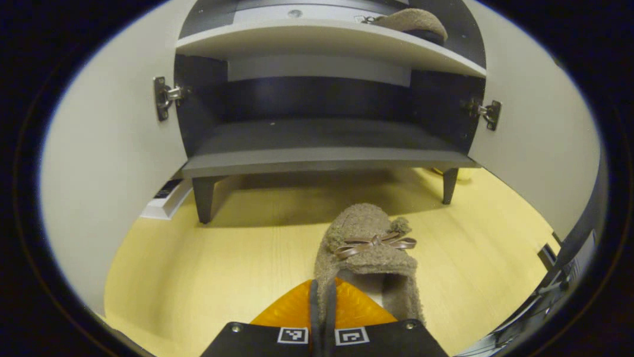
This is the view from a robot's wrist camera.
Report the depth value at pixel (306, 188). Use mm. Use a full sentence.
The distance from the camera to pixel (306, 188) is 395mm.
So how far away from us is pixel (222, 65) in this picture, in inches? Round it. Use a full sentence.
In this image, the depth of pixel (222, 65) is roughly 13in.
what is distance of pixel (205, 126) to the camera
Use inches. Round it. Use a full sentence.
Seen from the camera, pixel (205, 126) lies at a depth of 12in.
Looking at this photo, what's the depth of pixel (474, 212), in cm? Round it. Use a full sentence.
The camera is separated from pixel (474, 212) by 33cm.
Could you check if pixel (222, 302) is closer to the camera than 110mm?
no
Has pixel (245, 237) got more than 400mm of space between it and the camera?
no
